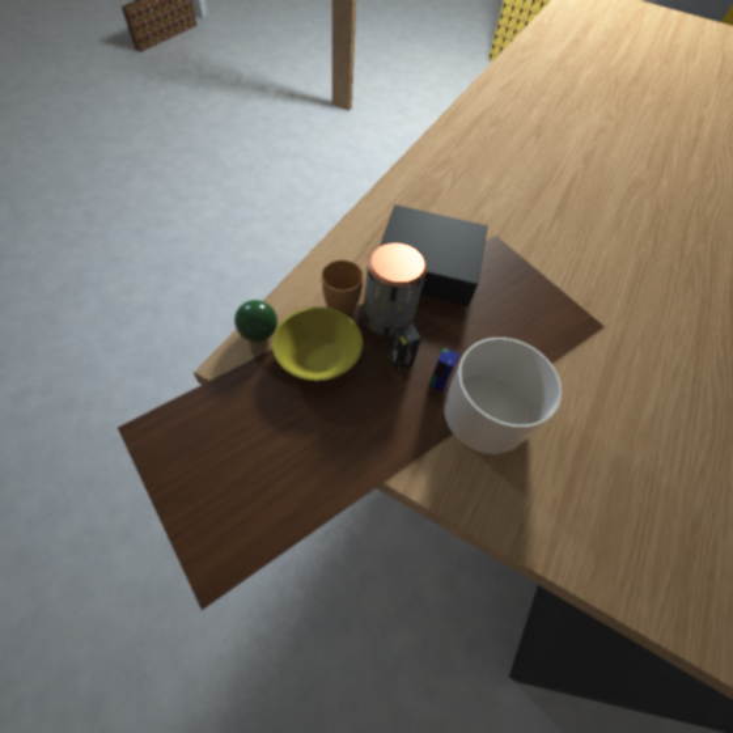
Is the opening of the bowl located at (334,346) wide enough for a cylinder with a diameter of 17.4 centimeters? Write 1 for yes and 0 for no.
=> 0
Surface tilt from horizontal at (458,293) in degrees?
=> 90
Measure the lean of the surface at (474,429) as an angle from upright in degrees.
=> 2
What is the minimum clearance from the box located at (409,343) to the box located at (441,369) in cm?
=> 2.9
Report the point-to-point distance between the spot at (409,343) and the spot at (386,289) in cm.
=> 7.1
